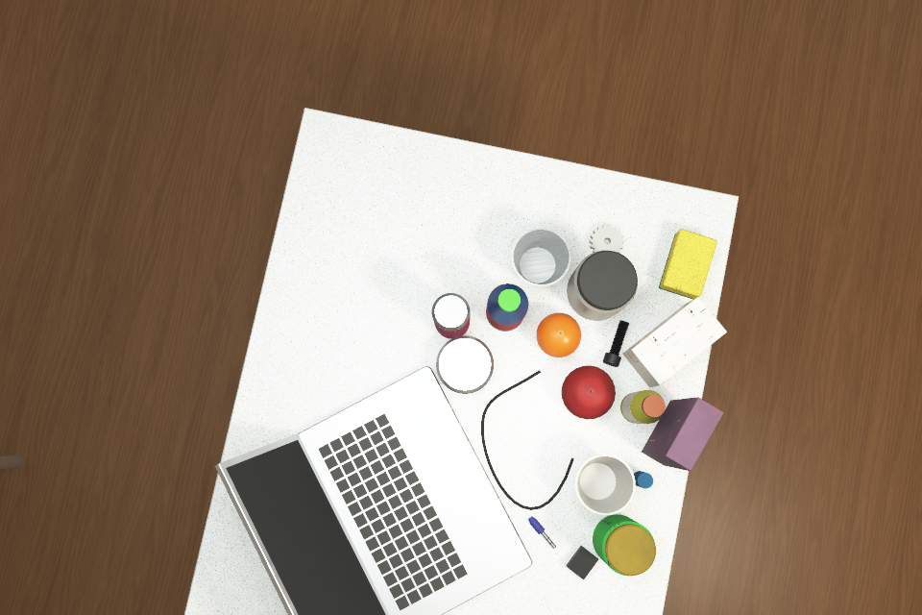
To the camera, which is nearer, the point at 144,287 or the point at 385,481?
the point at 385,481

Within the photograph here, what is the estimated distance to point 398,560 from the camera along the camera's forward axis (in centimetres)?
143.7

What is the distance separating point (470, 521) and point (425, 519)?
6.5cm

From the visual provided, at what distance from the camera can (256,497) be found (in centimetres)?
130.3

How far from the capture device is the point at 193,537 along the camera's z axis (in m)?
2.249

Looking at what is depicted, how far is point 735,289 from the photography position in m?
2.308

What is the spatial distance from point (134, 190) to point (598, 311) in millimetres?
1394

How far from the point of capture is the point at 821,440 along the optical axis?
7.434 ft

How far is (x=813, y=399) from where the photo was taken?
2.277 m

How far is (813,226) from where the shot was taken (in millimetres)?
2325

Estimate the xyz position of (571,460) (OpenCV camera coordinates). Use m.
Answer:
(0.164, 0.227, 1.461)

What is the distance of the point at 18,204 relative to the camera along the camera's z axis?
2.342 meters

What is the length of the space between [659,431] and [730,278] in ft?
3.246

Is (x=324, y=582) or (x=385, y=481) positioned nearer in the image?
(x=324, y=582)

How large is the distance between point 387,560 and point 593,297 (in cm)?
48.6

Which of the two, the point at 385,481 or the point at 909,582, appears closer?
the point at 385,481

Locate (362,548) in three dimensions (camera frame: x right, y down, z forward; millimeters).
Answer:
(-144, 352, 1441)

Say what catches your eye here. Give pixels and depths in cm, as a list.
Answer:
- can (450, 315): 135.7 cm
- plug (541, 530): 144.2 cm
